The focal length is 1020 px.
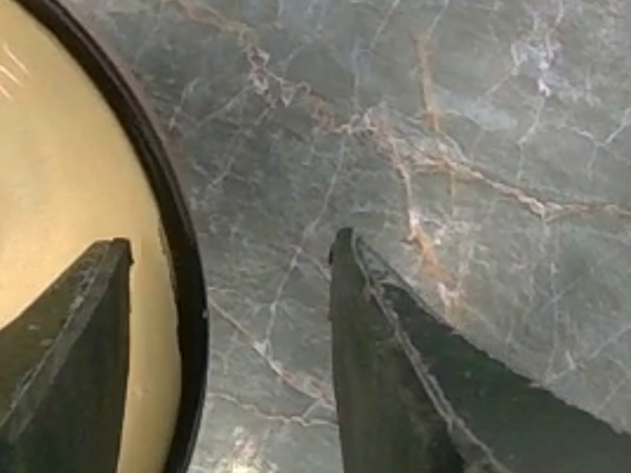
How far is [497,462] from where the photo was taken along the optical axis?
7.3cm

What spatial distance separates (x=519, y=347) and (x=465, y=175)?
0.041m

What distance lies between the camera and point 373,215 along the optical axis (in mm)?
231

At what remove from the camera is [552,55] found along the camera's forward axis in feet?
0.746

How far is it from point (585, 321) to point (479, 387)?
148 millimetres

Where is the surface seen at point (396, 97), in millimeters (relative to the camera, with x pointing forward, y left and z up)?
(228, -18, 31)

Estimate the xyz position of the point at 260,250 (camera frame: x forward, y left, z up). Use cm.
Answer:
(23.2, 1.3, -0.3)

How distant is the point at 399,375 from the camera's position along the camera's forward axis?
0.312 feet

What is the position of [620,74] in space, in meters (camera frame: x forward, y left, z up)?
(0.228, -0.067, 0.036)

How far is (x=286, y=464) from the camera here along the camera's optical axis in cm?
23.8

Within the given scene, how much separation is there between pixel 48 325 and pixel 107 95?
0.113 feet

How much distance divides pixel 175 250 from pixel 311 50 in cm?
10.4

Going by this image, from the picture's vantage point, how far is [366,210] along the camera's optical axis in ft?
0.759

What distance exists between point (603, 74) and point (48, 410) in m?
0.173

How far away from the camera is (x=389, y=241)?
23.2 cm

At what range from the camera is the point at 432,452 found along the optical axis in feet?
0.255

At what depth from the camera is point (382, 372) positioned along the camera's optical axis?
0.100 meters
